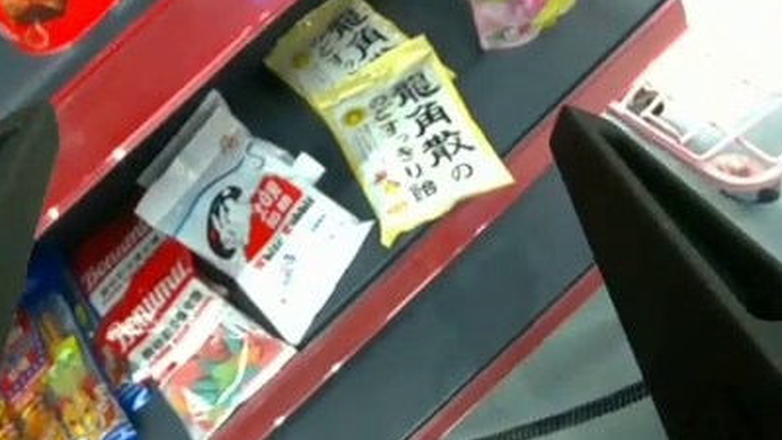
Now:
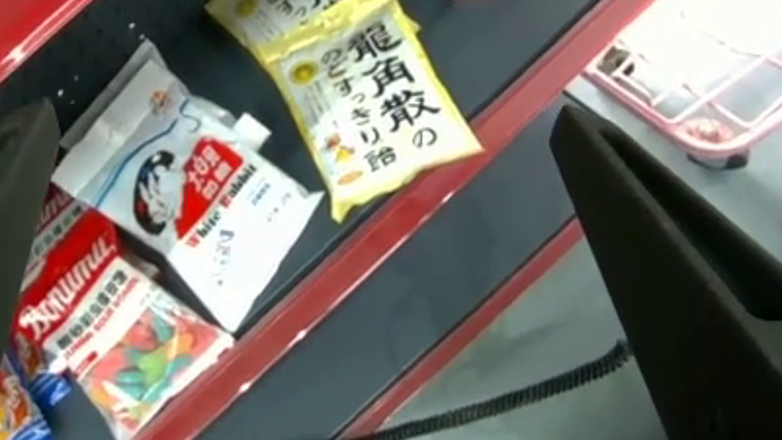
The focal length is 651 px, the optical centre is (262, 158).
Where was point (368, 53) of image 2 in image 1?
[410, 99]
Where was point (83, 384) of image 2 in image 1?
[163, 391]
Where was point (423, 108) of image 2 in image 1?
[460, 146]
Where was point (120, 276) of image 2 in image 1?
[196, 295]
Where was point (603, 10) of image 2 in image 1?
[619, 57]
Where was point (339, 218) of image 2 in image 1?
[387, 243]
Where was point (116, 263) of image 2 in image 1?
[193, 283]
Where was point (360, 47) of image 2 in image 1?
[403, 94]
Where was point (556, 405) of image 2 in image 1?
[598, 431]
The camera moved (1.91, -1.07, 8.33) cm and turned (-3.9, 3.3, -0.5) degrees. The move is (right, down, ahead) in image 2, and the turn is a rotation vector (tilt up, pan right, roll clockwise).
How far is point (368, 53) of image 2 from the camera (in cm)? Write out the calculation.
Match in image 1: (410, 99)
Lens distortion: small
Corrected for the turn = (410, 99) rotated by (3.9, -3.3, 0.5) degrees = (373, 56)
Disparity in x = 373 - 368 = 5 px, too small to triangulate
Estimated depth ≈ 57.0 cm
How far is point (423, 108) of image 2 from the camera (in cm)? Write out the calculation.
Match in image 1: (460, 146)
Lens distortion: small
Corrected for the turn = (460, 146) rotated by (3.9, -3.3, 0.5) degrees = (421, 104)
Disparity in y = 104 - 108 = -4 px, too small to triangulate
Estimated depth ≈ 53.5 cm
